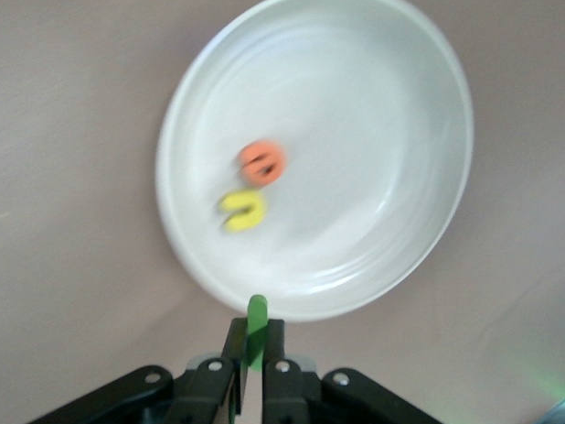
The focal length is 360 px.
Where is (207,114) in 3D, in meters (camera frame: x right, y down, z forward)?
(-0.040, -0.052, 0.191)

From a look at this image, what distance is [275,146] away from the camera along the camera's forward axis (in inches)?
8.38

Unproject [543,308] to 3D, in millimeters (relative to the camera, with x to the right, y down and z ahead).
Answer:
(264, 97, 354)

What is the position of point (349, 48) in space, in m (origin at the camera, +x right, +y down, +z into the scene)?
(0.039, -0.095, 0.205)

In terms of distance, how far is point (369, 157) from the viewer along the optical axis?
0.237 meters

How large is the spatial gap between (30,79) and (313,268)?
196mm

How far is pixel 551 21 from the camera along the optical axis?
24.8cm

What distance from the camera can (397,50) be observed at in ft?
0.685

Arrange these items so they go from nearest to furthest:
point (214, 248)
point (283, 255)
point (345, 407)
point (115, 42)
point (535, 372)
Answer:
1. point (345, 407)
2. point (115, 42)
3. point (214, 248)
4. point (283, 255)
5. point (535, 372)

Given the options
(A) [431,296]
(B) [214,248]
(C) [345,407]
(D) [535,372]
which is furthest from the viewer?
(D) [535,372]

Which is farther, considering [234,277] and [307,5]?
[234,277]

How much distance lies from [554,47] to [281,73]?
21.0 centimetres

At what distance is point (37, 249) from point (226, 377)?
0.495 ft

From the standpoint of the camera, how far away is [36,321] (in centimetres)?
21.1

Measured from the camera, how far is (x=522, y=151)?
0.279 metres

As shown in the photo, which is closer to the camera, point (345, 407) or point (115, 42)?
point (345, 407)

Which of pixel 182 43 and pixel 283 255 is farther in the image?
pixel 283 255

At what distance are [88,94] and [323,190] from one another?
146 millimetres

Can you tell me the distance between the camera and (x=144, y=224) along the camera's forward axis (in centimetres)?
21.2

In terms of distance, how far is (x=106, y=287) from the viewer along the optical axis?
21.7 cm

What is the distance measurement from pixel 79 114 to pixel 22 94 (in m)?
0.026

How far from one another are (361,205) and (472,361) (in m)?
0.227

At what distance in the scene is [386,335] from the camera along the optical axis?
302mm
